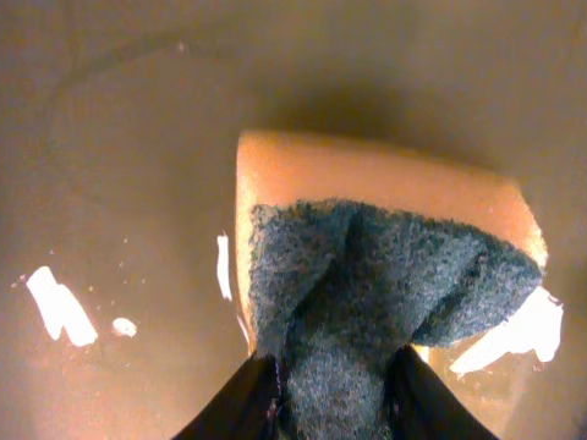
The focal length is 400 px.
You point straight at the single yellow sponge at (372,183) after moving 0 in right and 2 in up.
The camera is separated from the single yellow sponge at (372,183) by 3 in.
